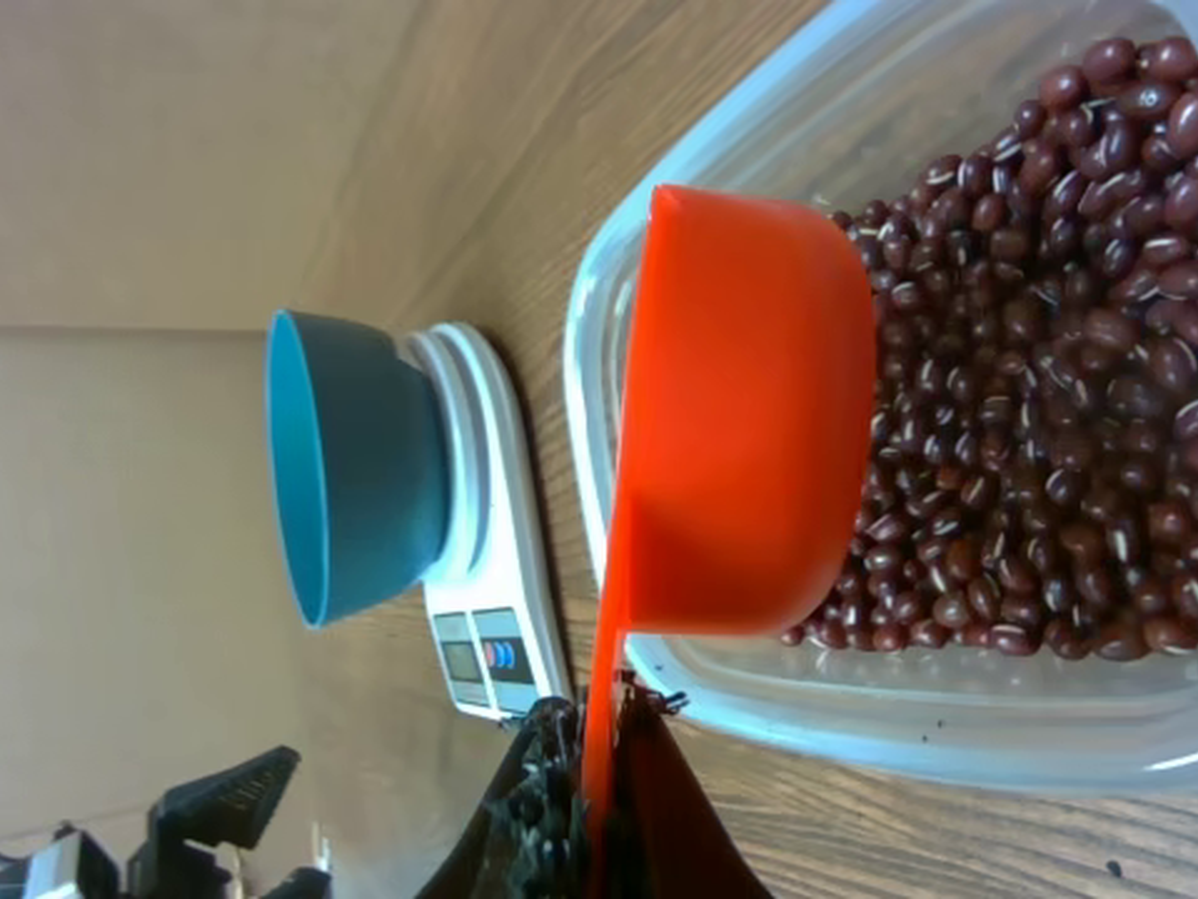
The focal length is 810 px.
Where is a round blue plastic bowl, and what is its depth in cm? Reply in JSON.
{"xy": [353, 410], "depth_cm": 36.3}
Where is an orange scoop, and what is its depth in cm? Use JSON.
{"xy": [752, 345], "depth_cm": 9.2}
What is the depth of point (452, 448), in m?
0.39
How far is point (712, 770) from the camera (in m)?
0.29
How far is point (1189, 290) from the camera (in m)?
0.12
